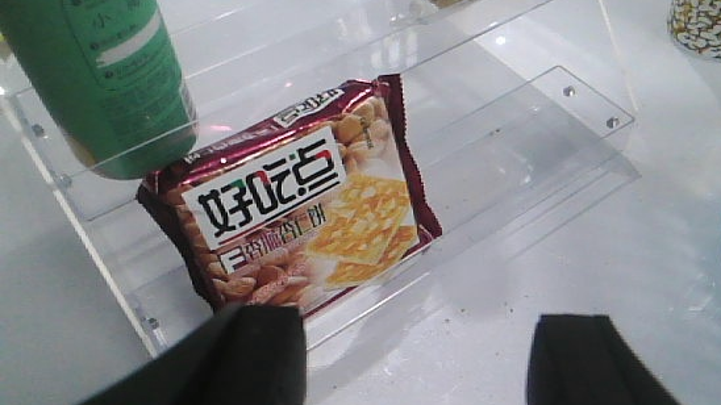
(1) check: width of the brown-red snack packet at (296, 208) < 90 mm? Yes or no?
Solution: no
